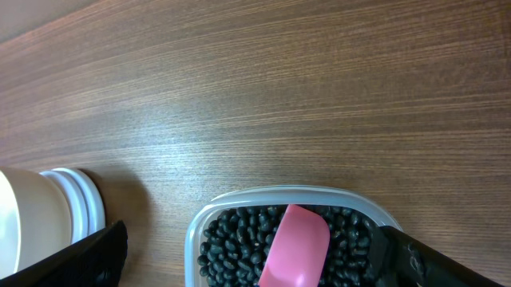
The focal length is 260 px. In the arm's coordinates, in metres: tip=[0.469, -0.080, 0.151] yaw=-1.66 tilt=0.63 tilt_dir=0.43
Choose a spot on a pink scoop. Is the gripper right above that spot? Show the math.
Pink scoop: pixel (295, 261)
Spot straight below the gripper: (299, 205)
Gap right in the image ~ 0.001 m
Gap up in the image ~ -0.034 m
Image right, in the arm's axes = (cos(yaw), sin(yaw)) = (cos(-1.66), sin(-1.66)) = (-0.089, -0.996)
Image up, in the arm's axes = (-sin(yaw), cos(yaw)) = (0.996, -0.089)
Move = gap right * image right + gap up * image up = 0.001 * (-0.089, -0.996) + (-0.034) * (0.996, -0.089) = (-0.034, 0.002) m
Target = tip + move = (0.469, -0.080) + (-0.034, 0.002) = (0.435, -0.078) m
Length of the move = sqrt((-0.034)**2 + 0.002**2) = 0.034 m
Lined up (within 0.02 m)? 0.034 >= 0.02, so no
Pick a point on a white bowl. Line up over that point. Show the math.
White bowl: pixel (34, 208)
Spot straight below the gripper: (299, 205)
Gap right in the image ~ -0.270 m
Gap up in the image ~ -0.016 m
Image right, in the arm's axes = (cos(yaw), sin(yaw)) = (cos(-1.66), sin(-1.66)) = (-0.089, -0.996)
Image up, in the arm's axes = (-sin(yaw), cos(yaw)) = (0.996, -0.089)
Move = gap right * image right + gap up * image up = -0.270 * (-0.089, -0.996) + (-0.016) * (0.996, -0.089) = (0.008, 0.270) m
Target = tip + move = (0.469, -0.080) + (0.008, 0.270) = (0.477, 0.190) m
Length of the move = sqrt(0.008**2 + 0.270**2) = 0.270 m
Lined up to begin with (within 0.02 m)? 0.270 >= 0.02, so no
